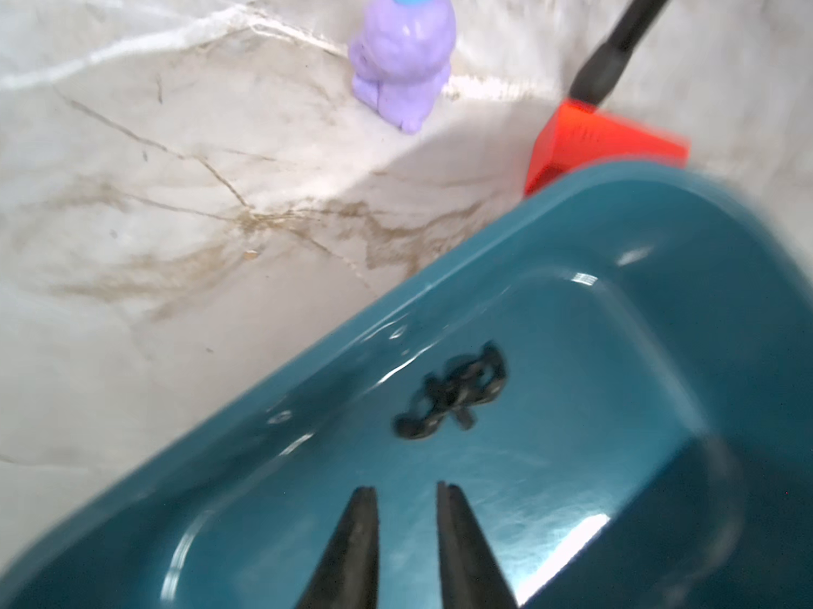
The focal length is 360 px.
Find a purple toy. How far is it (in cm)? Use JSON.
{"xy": [399, 52], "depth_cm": 12.4}
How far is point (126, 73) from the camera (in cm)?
16.0
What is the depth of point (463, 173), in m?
0.165
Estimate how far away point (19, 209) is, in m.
0.148
